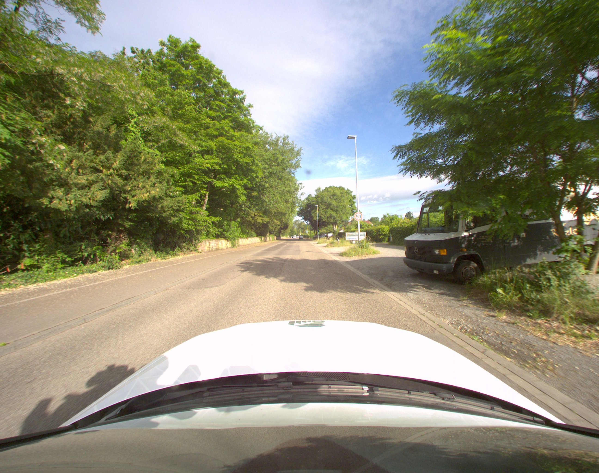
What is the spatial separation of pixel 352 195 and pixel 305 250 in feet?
159

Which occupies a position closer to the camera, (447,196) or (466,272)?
(447,196)

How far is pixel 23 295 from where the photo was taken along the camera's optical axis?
4.75 m

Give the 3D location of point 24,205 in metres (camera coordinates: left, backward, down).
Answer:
(10.89, -8.74, -1.14)

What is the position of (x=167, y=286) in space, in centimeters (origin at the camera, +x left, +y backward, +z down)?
(371, -609, 137)

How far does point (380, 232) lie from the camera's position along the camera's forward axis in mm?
27313

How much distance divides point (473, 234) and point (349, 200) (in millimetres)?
57560

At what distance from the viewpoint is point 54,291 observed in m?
5.14

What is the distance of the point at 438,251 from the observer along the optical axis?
5840 millimetres

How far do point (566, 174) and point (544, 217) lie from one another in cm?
311

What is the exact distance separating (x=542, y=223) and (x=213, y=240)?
2290 centimetres

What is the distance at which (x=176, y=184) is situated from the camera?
14.7m

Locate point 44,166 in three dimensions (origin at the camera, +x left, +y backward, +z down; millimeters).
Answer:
(7322, -6330, -1906)

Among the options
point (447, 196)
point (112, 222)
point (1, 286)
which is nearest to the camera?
point (447, 196)

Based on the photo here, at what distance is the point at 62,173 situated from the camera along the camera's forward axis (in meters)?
7.03

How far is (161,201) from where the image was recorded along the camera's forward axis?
1082cm

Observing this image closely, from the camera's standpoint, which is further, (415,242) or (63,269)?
(63,269)

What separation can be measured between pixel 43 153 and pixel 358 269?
33.7ft

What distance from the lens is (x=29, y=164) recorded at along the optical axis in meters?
6.42

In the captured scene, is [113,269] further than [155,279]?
Yes

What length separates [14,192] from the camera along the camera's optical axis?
734 cm

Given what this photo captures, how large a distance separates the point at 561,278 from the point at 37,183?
1225cm

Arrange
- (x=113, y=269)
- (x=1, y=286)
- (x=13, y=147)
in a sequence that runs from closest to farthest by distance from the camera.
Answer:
(x=13, y=147)
(x=1, y=286)
(x=113, y=269)
